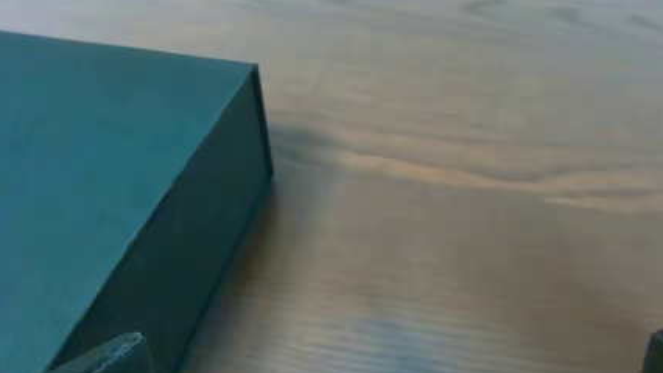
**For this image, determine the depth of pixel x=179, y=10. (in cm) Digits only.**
49

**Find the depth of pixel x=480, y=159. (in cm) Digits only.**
34

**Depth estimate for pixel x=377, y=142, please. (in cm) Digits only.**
35

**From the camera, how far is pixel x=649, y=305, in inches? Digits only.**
10

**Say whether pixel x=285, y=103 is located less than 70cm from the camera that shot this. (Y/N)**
Y

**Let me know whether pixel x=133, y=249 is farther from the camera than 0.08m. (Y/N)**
Y

